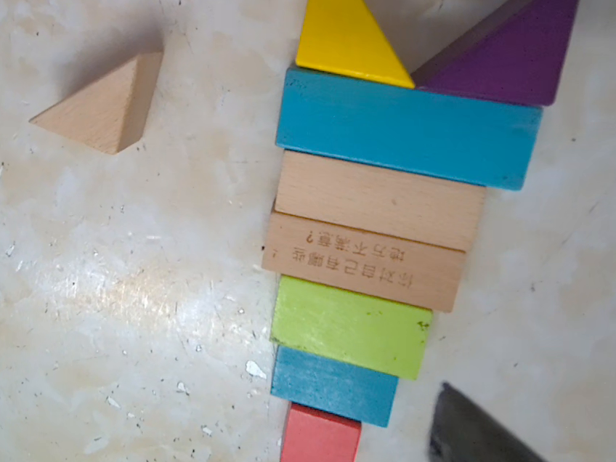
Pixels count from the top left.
Please report the distance between the lens and pixel (38,187). Measure in inches. Answer in a sentence. I'd estimate 8.5 inches.
Report the depth difference of pixel (226,431) with respect to pixel (590,33). Measure in inches. Answer in a sentence. That's about 2.2 inches.
What depth would a depth sensor at the camera report for pixel (88,430)? Measure in inches. Tell me briefly. Estimated at 10.1 inches.
Find the real distance, not the image one, between pixel (590,33) and pixel (322,216). Measure in inches. Answer in a sentence. It comes to 4.5 inches.
Quick one: depth of pixel (334,272)? Measure in inches. Tell me briefly. Close to 8.3 inches.
How far does the camera sit from pixel (55,157)? Measure in inches. Answer in a sentence. The camera is 8.3 inches from pixel (55,157).
Between pixel (226,431) and pixel (88,430), what's the distance? Measure in inches. Answer in a sentence. My estimate is 2.9 inches.
depth from camera for pixel (322,216)
Measure in inches. Tell me briefly. About 8.0 inches.
